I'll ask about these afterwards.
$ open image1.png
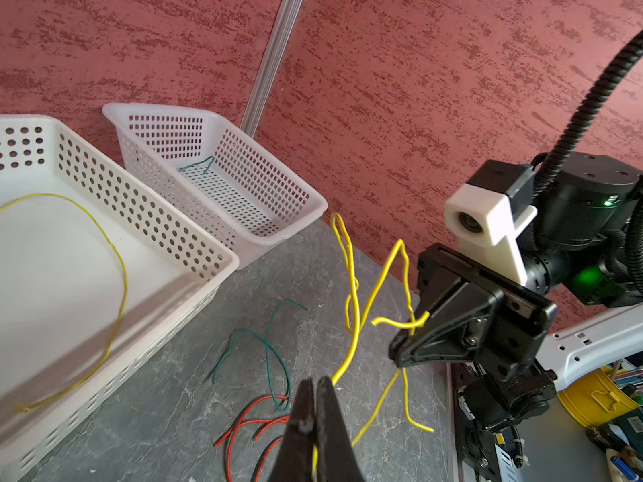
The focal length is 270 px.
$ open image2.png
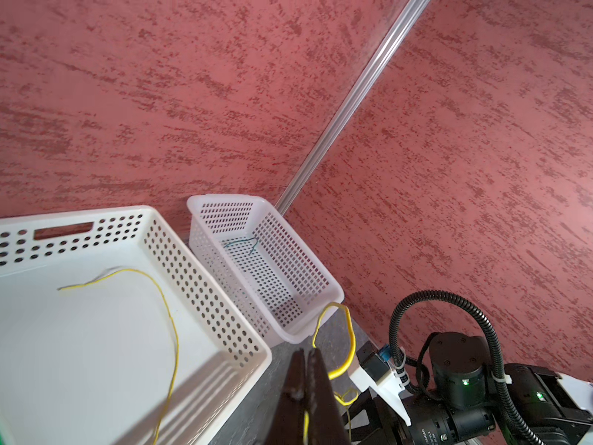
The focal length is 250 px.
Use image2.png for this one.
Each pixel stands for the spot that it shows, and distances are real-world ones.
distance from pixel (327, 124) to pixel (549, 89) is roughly 53 cm
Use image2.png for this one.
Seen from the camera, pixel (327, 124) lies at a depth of 76 cm.
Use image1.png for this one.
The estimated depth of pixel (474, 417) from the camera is 47 cm.
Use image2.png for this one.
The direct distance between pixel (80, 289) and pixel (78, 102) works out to 25 cm.
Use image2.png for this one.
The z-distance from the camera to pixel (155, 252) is 48 cm.
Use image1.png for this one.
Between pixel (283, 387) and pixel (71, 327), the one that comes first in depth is pixel (71, 327).
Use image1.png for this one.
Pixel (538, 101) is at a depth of 57 cm.
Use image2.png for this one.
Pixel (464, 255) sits 66 cm from the camera.
